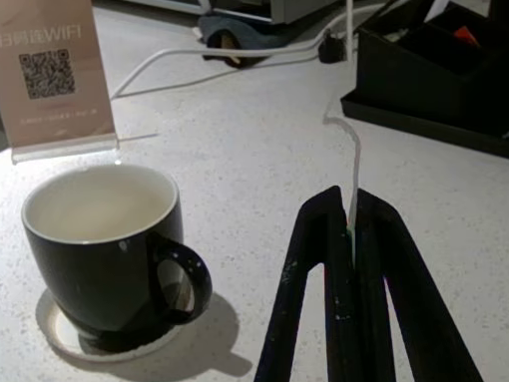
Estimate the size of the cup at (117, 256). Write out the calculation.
Physical span: about 11.8 cm
Edges: (86, 169), (149, 342)
Apparent span = sqrt((149 - 86)^2 + (342 - 169)^2) = 184 px
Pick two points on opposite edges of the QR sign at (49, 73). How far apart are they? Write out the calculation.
Physical span: about 4.3 cm
Edges: (24, 77), (72, 70)
Apparent span = sqrt((72 - 24)^2 + (77 - 70)^2) = 49 px
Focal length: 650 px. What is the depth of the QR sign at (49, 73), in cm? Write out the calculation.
Distance = focal length * physical span / apparent span = 650 * 4.3 / 49 = 57.0 cm
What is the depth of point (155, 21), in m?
0.947
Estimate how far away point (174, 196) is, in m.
0.385
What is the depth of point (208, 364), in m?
0.408
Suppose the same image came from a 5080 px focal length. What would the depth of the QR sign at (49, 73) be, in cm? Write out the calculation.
Distance = focal length * physical span / apparent span = 5080 * 4.3 / 49 = 445.8 cm
